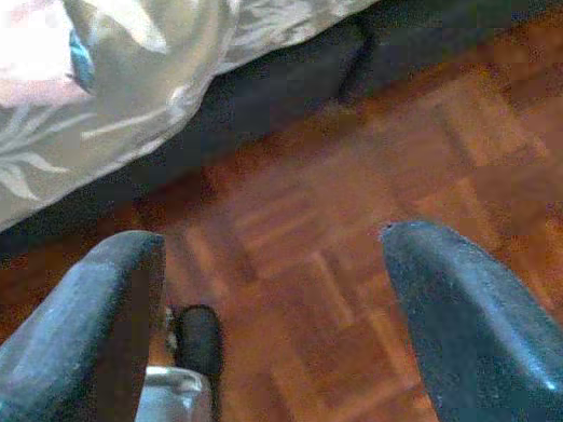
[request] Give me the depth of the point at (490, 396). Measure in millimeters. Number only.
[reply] 62
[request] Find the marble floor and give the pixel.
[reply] Marble floor not visible.
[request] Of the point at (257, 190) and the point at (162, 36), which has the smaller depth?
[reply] point at (162, 36)
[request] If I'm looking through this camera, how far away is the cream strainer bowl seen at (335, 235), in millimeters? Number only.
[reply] Not in frame.
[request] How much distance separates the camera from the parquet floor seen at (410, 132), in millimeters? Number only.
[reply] 773
